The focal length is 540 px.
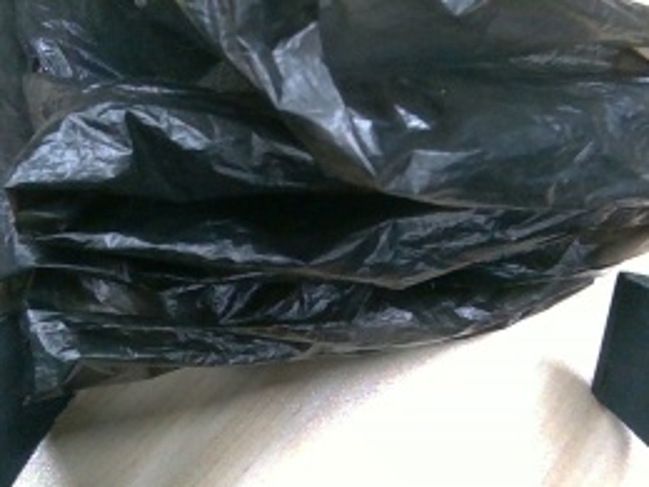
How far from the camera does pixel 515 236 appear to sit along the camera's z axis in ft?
0.231

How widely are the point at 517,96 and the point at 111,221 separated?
0.049 meters

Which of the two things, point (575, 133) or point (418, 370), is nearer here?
point (575, 133)

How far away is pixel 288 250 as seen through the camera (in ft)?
0.210

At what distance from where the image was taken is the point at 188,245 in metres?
0.061

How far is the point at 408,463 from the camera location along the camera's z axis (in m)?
0.096

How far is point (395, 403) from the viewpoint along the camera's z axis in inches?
3.96

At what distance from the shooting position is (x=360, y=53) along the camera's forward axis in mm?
59

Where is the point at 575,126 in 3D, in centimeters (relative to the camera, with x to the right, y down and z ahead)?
(2.9, -1.4, 6.5)

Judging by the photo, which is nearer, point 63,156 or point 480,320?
point 63,156

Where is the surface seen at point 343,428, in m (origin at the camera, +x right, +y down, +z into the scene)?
(0.003, 0.033, 0.098)

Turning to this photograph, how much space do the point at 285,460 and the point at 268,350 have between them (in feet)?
0.104

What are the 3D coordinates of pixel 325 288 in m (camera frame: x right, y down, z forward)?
(0.000, 0.006, 0.073)

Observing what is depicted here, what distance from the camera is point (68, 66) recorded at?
61 mm

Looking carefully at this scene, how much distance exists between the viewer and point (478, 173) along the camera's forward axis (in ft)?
0.198

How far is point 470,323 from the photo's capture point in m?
0.081

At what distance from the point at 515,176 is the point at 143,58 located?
0.044 meters

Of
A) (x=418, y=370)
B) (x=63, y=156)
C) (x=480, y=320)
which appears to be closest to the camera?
(x=63, y=156)

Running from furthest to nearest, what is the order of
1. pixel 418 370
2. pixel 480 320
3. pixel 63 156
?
pixel 418 370 > pixel 480 320 > pixel 63 156

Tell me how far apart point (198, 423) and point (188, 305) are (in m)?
0.038

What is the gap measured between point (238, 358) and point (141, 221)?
0.023m

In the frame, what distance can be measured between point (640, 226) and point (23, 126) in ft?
0.273
